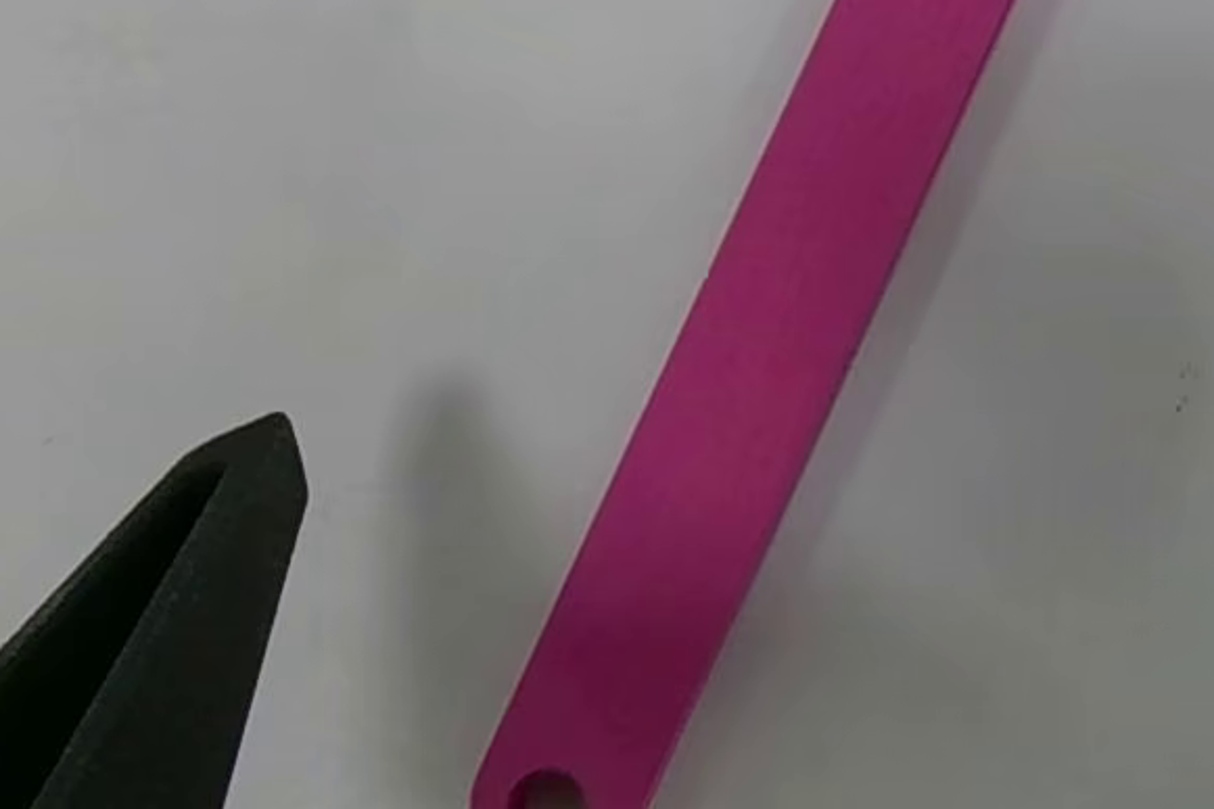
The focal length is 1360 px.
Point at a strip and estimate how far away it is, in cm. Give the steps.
Pixel: (749, 368)
Edges: (684, 324), (838, 394)
Span in pixels = sqrt((838 - 684)^2 + (394 - 324)^2) = 169 px
Actual span ≈ 1.9 cm
Distance = focal length * actual span / span in pixels = 1360 * 1.9 / 169 = 15.3 cm
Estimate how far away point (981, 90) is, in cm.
15.9
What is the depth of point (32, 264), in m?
0.169
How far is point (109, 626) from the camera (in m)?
0.099
